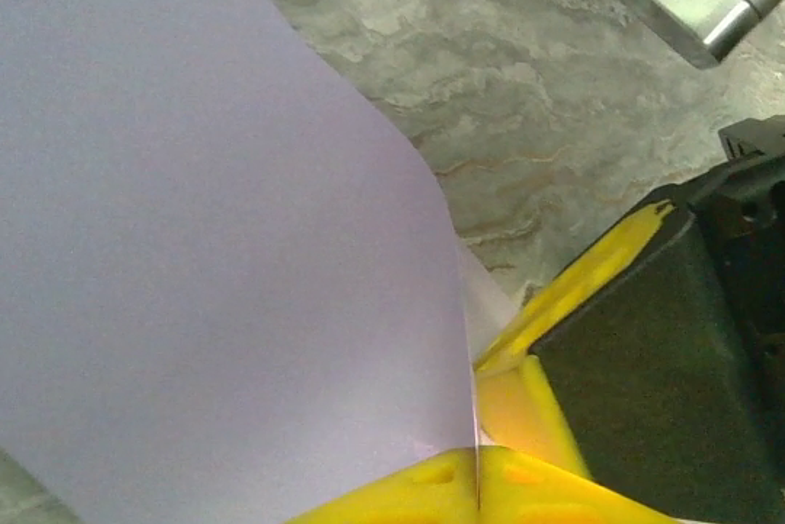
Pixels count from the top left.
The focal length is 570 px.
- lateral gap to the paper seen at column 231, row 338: left: 5 centimeters
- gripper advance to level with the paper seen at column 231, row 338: 3 centimeters
